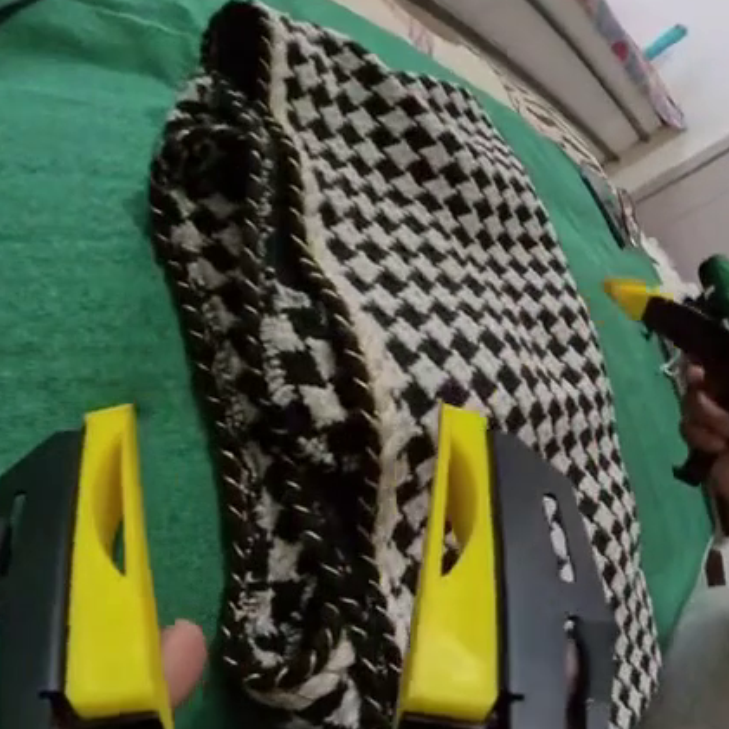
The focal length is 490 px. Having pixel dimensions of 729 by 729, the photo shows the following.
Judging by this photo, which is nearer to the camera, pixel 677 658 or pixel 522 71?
pixel 677 658

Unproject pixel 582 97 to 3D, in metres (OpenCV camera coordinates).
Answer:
(0.917, -1.098, 1.774)

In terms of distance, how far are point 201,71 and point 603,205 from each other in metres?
0.854

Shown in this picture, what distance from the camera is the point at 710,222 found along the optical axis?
2.008 metres

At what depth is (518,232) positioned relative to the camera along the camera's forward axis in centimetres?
32.5

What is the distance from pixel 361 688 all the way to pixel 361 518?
0.204 ft

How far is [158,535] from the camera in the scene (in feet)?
0.491

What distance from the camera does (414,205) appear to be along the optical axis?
0.276 metres

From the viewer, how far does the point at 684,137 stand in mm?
2033

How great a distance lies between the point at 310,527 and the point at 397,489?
0.036 m

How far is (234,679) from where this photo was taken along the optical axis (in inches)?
5.73

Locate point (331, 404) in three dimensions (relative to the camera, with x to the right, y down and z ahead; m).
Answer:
(-0.012, 0.014, 0.174)

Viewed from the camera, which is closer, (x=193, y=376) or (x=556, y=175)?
(x=193, y=376)

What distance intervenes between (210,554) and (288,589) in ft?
0.103

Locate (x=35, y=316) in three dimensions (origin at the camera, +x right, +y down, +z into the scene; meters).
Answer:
(-0.116, -0.020, 0.148)

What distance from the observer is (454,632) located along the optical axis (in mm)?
70

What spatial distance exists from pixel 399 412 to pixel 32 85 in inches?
9.48

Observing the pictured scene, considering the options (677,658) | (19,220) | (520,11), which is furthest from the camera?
(520,11)

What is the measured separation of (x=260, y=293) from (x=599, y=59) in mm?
1997

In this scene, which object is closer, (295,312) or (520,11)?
(295,312)

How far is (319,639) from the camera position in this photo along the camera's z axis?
5.98 inches

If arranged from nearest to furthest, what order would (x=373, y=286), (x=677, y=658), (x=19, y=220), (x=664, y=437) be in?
(x=19, y=220) < (x=373, y=286) < (x=677, y=658) < (x=664, y=437)

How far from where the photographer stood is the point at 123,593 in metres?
0.068
